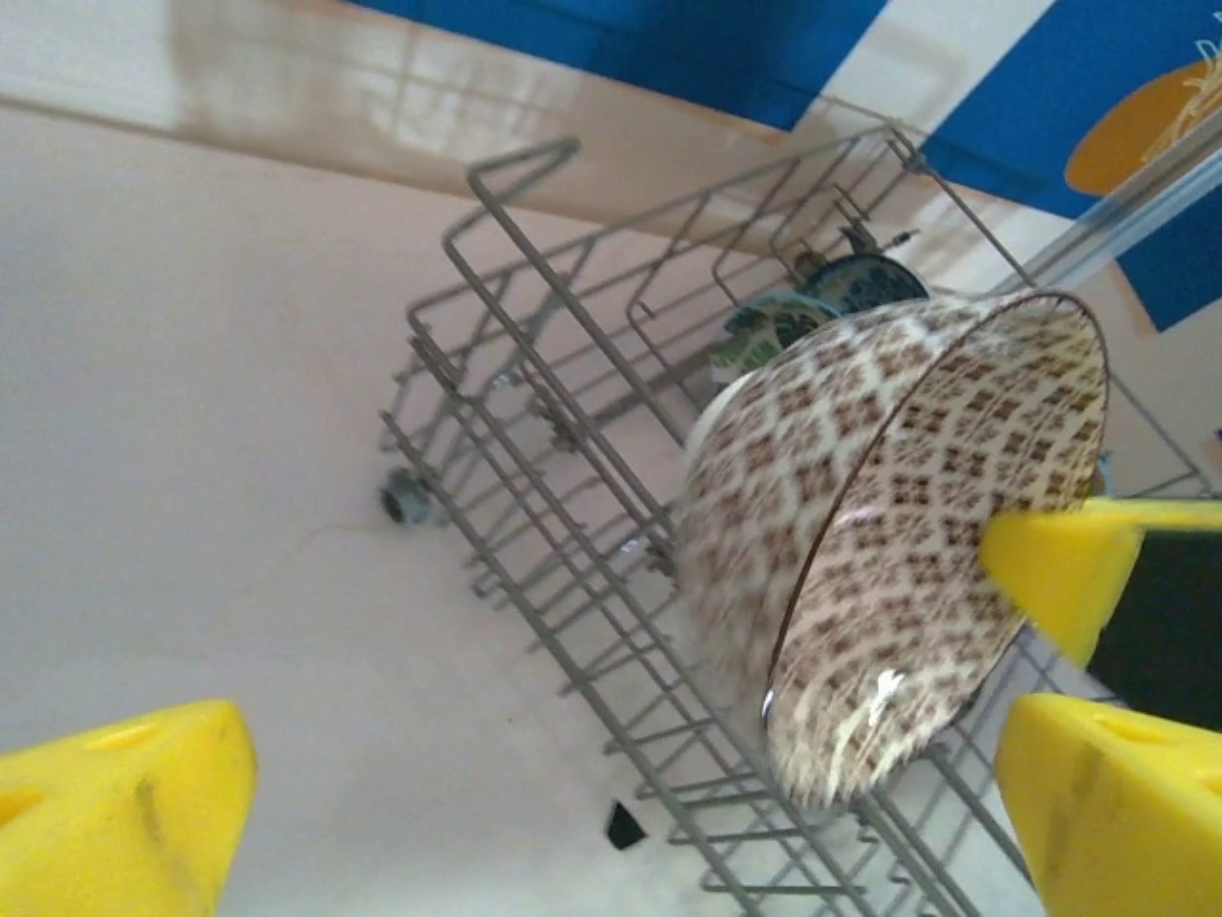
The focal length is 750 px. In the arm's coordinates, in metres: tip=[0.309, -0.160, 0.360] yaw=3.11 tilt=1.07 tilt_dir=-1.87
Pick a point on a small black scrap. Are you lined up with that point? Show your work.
Small black scrap: pixel (627, 826)
Spot straight below the gripper: (316, 879)
Offset right in the picture ≈ 0.163 m
Offset up in the picture ≈ 0.030 m
Picture right, in the arm's axes = (cos(yaw), sin(yaw)) = (cos(3.11), sin(3.11)) = (-1.000, 0.032)
Picture up, in the arm's axes = (-sin(yaw), cos(yaw)) = (-0.032, -1.000)
Move = offset right × picture right + offset up × picture up = 0.163 × (-1.000, 0.032) + 0.030 × (-0.032, -1.000) = (-0.164, -0.025) m
New position = tip + move = (0.309, -0.160) + (-0.164, -0.025) = (0.145, -0.185) m
Length of the move = √((-0.164)² + (-0.025)²) = 0.166 m
Lined up (within 0.02 m)? 0.166 ≥ 0.02, so no
